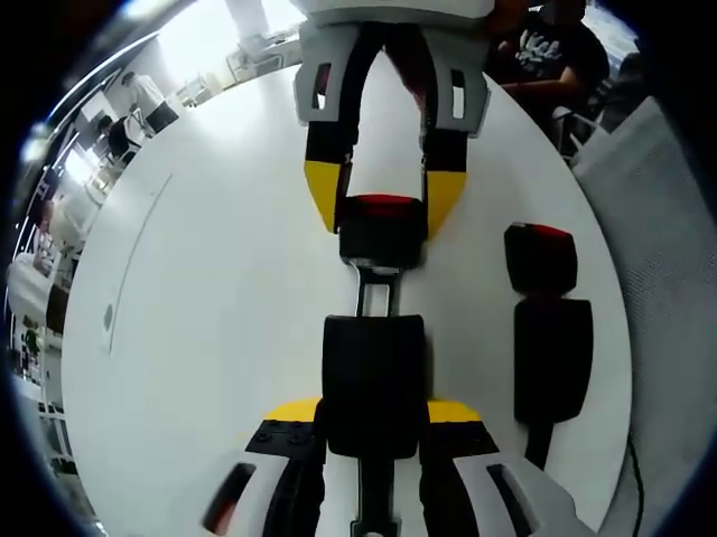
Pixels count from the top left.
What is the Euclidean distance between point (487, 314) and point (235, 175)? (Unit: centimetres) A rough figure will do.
27
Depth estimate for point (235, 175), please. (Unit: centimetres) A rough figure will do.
21
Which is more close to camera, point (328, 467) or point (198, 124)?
point (328, 467)
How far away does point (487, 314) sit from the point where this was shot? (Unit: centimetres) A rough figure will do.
14
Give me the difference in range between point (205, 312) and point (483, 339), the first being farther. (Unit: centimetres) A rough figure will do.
2
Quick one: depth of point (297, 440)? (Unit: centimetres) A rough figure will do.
7
